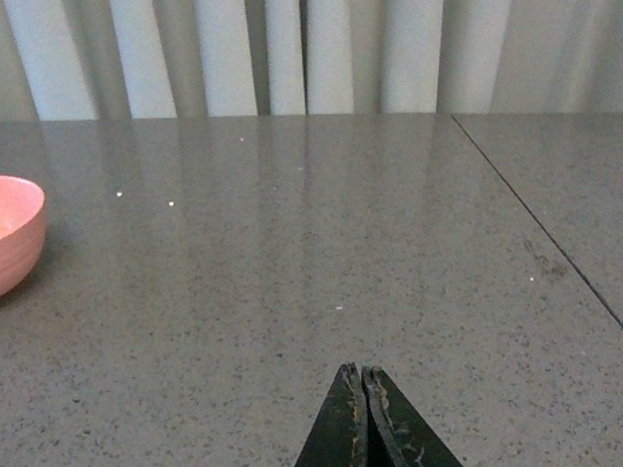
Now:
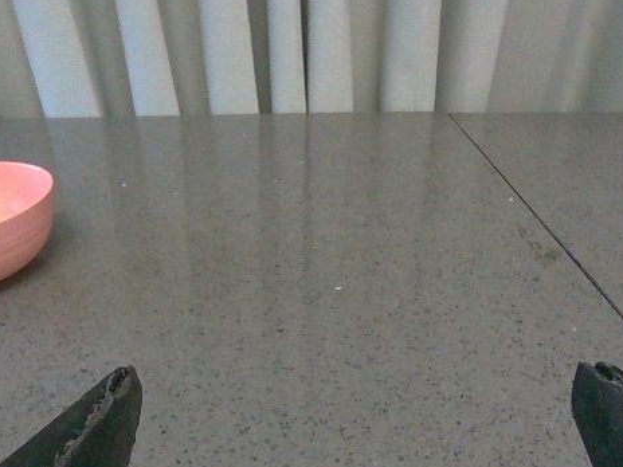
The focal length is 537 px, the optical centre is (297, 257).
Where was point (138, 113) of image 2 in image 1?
[134, 115]
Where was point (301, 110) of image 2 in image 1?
[300, 112]
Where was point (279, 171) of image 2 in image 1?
[278, 178]
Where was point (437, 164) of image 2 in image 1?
[439, 170]
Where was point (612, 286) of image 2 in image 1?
[622, 305]
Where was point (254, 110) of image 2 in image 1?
[252, 112]
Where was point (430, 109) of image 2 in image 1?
[432, 110]
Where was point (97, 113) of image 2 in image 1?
[92, 116]
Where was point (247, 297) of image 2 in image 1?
[246, 318]
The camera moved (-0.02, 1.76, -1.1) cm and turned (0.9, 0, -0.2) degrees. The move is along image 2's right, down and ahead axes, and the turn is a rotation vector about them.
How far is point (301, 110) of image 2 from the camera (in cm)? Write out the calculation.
In image 1: (300, 112)
Lens distortion: small
Without the rotation = (300, 112) rotated by (-0.9, 0, 0.2) degrees = (300, 121)
Disparity in y = 121 - 110 = 11 px
Pixels from centre = 121 - 257 = -136 px
Depth = (focal length * move down - pixels from centre * move ahead) / disparity = (537 * 1.76 - (-136) * (-1.1)) / 11 = (945.12 - 149.6) / 11 = 795.52 / 11 = 72.3 cm
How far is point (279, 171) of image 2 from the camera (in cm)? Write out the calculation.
In image 1: (278, 178)
Lens distortion: small
Without the rotation = (278, 178) rotated by (-0.9, 0, 0.2) degrees = (278, 187)
Disparity in y = 187 - 171 = 16 px
Pixels from centre = 187 - 257 = -70 px
Depth = (focal length * move down - pixels from centre * move ahead) / disparity = (537 * 1.76 - (-70) * (-1.1)) / 16 = (945.12 - 77) / 16 = 868.12 / 16 = 54.3 cm
